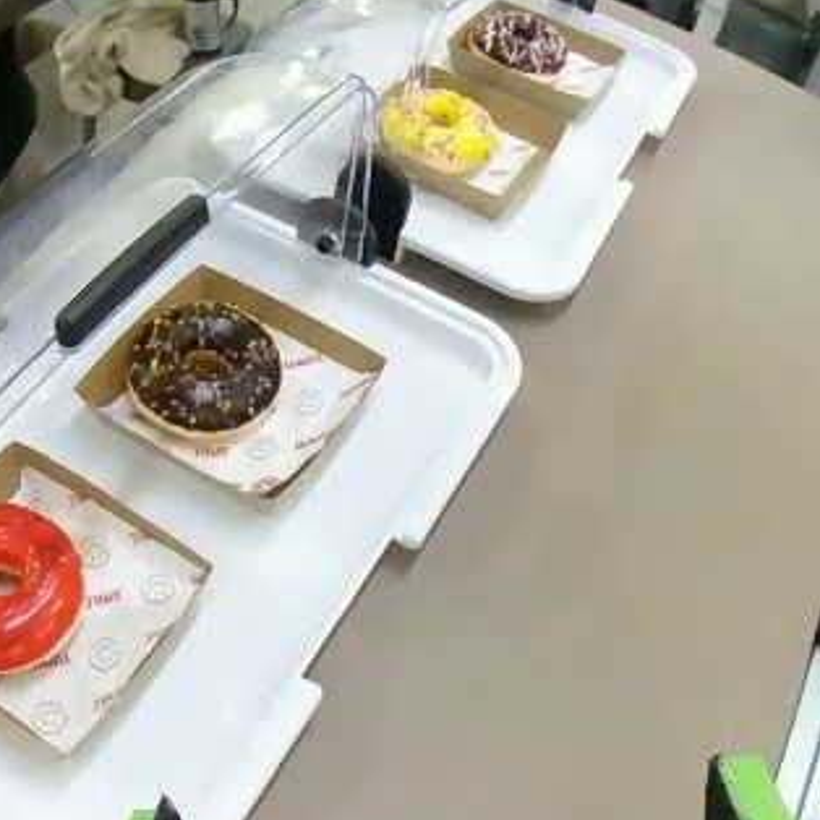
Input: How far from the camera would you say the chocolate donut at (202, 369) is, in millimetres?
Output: 550 mm.
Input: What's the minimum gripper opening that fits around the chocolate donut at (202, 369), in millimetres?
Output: 91 mm.
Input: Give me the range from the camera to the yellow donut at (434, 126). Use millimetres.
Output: 712 mm.
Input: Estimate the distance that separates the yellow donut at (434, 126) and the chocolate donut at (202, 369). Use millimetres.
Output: 318 mm.
